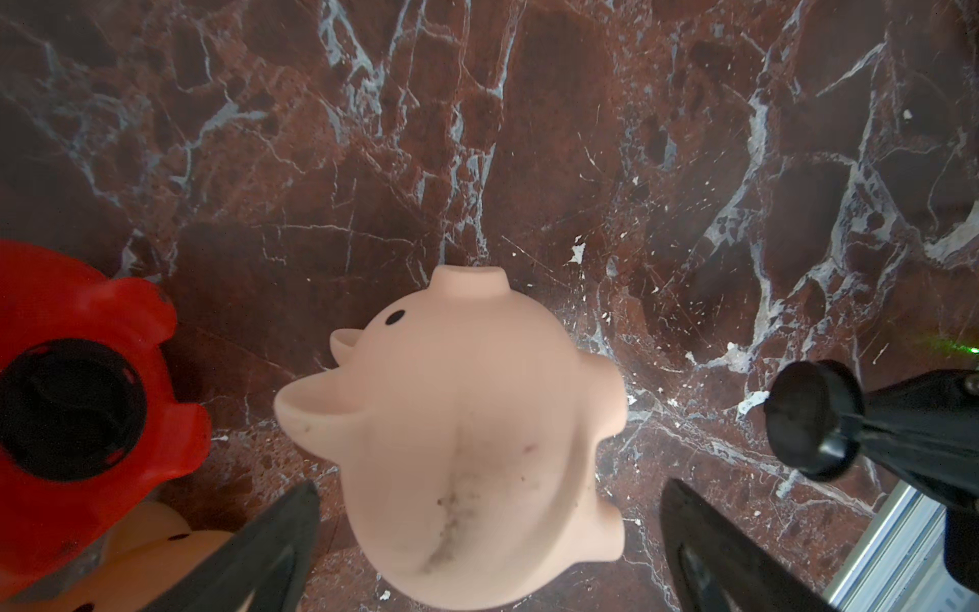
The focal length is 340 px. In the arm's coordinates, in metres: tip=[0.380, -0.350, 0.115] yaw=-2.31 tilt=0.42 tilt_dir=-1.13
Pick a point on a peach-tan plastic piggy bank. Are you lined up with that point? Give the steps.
Peach-tan plastic piggy bank: at (460, 415)
Spot straight below the gripper: (487, 496)
Error right in the picture ≈ -0.008 m
Error up in the picture ≈ 0.020 m
Picture right, in the arm's axes = (cos(yaw), sin(yaw)) = (cos(-2.31), sin(-2.31)) = (-0.674, -0.739)
Picture up, in the arm's axes = (-sin(yaw), cos(yaw)) = (0.739, -0.674)
Move = error right * picture right + error up * picture up = -0.008 * (-0.674, -0.739) + 0.020 * (0.739, -0.674) = (0.020, -0.008) m
Goal = tip + move = (0.380, -0.350) + (0.020, -0.008) = (0.400, -0.358) m
Distance to move = sqrt(0.020^2 + (-0.008)^2) = 0.022 m
Lined up (within 0.02 m)? 0.022 >= 0.02, so no
